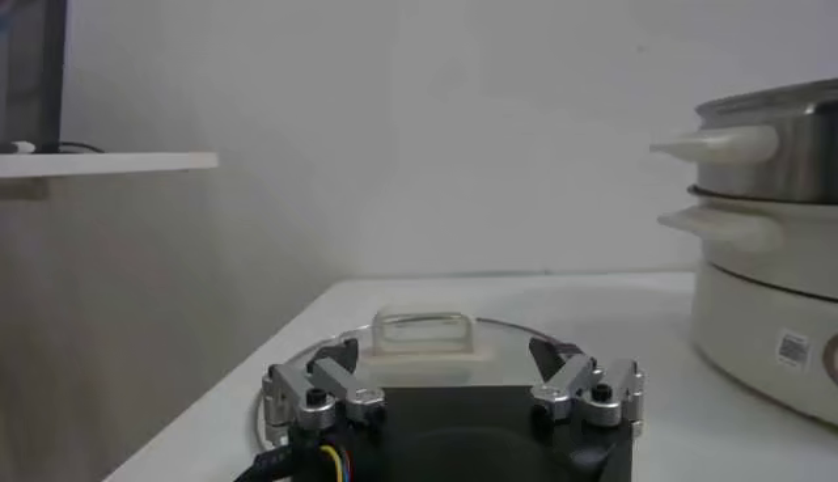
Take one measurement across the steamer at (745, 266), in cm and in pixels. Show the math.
Real span ~ 20.3 cm
Edge pixels: (745, 96), (745, 383)
Span in the image = 383 - 96 = 287 px
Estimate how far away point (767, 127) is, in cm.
27.3
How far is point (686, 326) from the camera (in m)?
0.448
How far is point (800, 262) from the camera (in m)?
0.266
